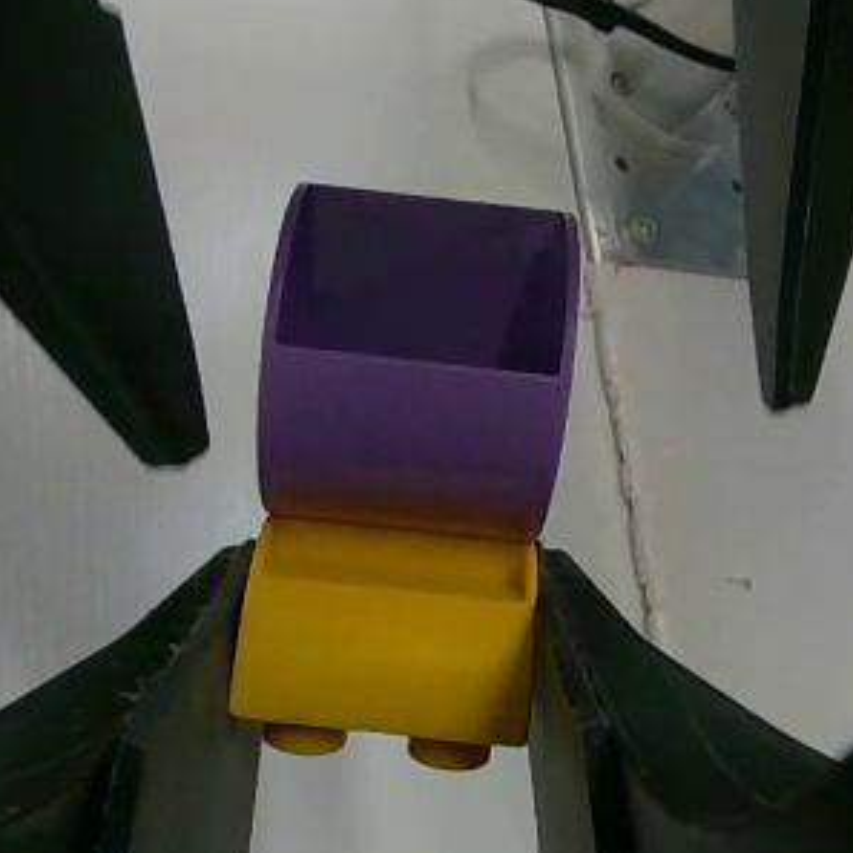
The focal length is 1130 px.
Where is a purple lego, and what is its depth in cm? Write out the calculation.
Position in the image: (417, 348)
Endpoints: (400, 527), (433, 198)
Span in the image = sqrt((433 - 400)^2 + (527 - 198)^2) = 331 px
True span ≈ 3.8 cm
Depth = focal length * true span / span in the image = 1130 * 3.8 / 331 = 13.0 cm
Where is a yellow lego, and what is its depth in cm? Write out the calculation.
Position in the image: (380, 630)
Endpoints: (240, 629), (529, 660)
Span in the image = sqrt((529 - 240)^2 + (660 - 629)^2) = 291 px
True span ≈ 3.0 cm
Depth = focal length * true span / span in the image = 1130 * 3.0 / 291 = 11.6 cm
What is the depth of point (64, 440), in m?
0.299
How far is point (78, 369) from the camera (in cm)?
13.7
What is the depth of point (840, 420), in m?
0.450
